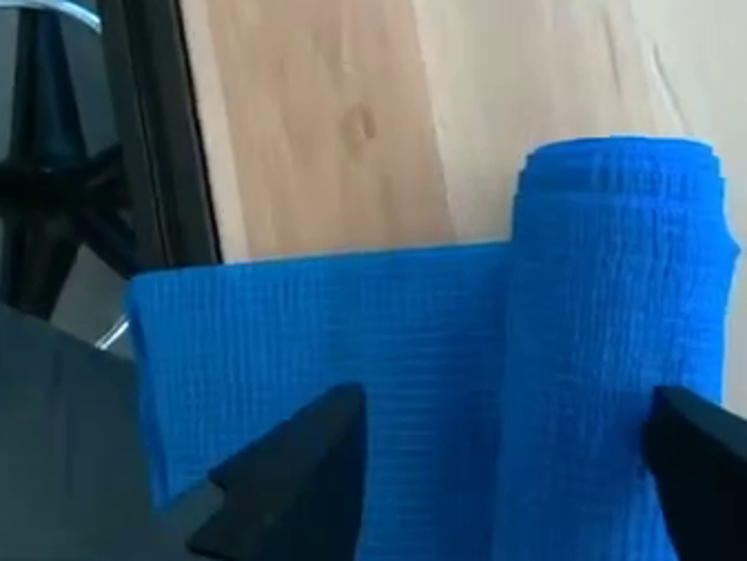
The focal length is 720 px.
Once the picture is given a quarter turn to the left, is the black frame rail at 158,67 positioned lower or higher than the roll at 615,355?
Lower
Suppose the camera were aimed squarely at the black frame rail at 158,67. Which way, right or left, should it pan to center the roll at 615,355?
Right
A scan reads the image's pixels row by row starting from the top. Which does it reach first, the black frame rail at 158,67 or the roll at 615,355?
The black frame rail
